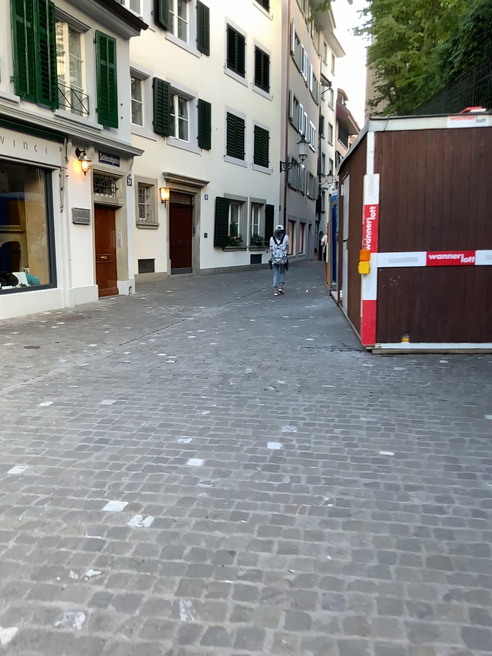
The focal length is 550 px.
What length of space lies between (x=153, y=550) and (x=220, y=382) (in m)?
2.63

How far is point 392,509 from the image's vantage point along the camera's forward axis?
8.26 ft

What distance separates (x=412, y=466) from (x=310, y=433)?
743 millimetres

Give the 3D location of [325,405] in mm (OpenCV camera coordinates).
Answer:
(606, 633, 4102)

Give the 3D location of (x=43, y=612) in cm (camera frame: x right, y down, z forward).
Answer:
(-69, 99, 186)

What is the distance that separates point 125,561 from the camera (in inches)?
85.1

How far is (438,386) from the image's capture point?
4.50m

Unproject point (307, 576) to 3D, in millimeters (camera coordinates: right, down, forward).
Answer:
(234, 956, 2037)

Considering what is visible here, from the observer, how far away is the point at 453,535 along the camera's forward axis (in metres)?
2.30

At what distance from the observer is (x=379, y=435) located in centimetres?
344

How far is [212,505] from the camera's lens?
8.58ft

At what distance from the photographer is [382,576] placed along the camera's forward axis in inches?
79.9

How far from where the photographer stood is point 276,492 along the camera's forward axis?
2.73 m

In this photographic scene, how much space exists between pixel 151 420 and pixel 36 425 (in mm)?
789

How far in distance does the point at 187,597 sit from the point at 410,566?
853 mm

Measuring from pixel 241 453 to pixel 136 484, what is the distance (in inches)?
26.3

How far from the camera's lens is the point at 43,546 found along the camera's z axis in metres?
2.29
